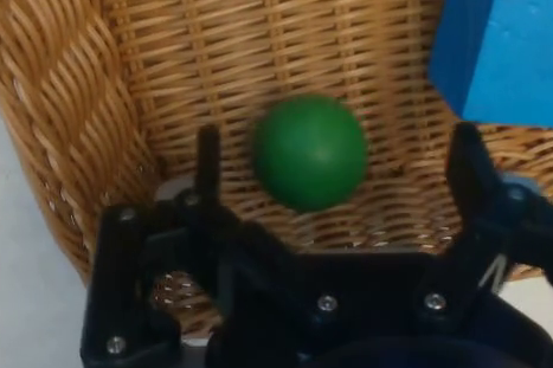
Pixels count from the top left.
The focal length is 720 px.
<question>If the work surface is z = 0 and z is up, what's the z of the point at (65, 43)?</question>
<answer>About 1.6 inches</answer>
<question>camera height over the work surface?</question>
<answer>About 11.2 inches</answer>
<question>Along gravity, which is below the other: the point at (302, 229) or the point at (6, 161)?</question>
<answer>The point at (6, 161)</answer>
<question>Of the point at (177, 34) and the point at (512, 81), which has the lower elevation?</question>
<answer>The point at (177, 34)</answer>
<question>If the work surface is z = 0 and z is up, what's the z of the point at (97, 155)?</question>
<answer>About 1.7 inches</answer>
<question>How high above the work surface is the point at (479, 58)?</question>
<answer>About 2.6 inches</answer>
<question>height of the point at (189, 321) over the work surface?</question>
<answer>About 2.3 inches</answer>
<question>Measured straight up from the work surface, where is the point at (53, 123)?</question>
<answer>About 2.3 inches</answer>
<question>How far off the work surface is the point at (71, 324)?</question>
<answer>About 0.0 inches</answer>
